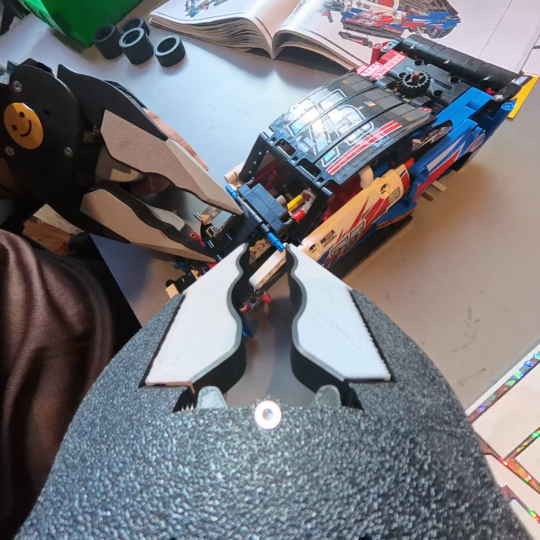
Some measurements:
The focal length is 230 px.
Is the point at (274, 80) less than 410 mm from the camera? Answer yes or no.
Answer: Yes
How far from the camera would you say the point at (136, 350) is?
Answer: Approximately 70 mm
does the point at (62, 191) sit further than 99 mm away from the lens
Answer yes or no.
Answer: Yes
Based on this photo, what's the distance between the point at (29, 278) and the point at (62, 191)?
Answer: Approximately 121 mm
